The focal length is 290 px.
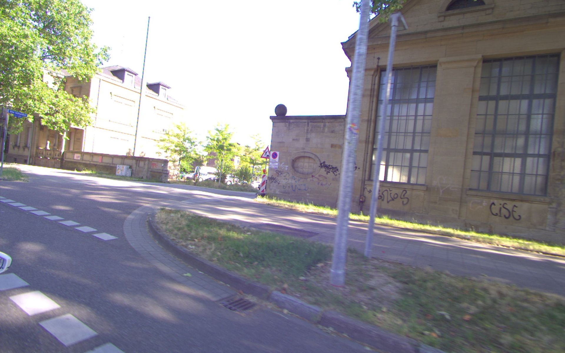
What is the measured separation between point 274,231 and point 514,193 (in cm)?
1006

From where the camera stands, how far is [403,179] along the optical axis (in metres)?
13.4

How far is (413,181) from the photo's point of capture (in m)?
13.2

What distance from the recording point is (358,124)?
4.07 metres

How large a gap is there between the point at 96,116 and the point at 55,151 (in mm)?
4878

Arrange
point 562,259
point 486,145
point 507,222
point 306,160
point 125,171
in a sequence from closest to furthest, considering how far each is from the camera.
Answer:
point 562,259 < point 507,222 < point 486,145 < point 306,160 < point 125,171

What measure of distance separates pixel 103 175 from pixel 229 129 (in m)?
11.8

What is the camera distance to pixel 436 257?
6471 mm

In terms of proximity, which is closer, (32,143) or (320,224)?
(320,224)

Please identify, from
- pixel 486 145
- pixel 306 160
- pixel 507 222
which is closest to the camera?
pixel 507 222

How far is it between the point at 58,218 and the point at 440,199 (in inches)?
512

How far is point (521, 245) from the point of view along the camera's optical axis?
8.59 metres

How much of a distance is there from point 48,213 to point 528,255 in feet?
40.8

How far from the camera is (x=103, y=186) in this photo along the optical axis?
14.9 m

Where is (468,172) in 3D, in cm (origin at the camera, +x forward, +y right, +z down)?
(1184, 751, -48)

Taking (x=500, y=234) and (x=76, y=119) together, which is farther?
(x=76, y=119)

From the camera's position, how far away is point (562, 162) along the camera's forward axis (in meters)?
10.4

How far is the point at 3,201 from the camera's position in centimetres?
796

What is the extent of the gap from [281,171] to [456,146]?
8.40m

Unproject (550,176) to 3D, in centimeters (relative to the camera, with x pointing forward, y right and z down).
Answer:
(1071, 984, -26)

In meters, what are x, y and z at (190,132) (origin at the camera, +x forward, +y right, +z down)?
(30.83, -9.87, -5.34)

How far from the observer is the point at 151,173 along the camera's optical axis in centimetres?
2149
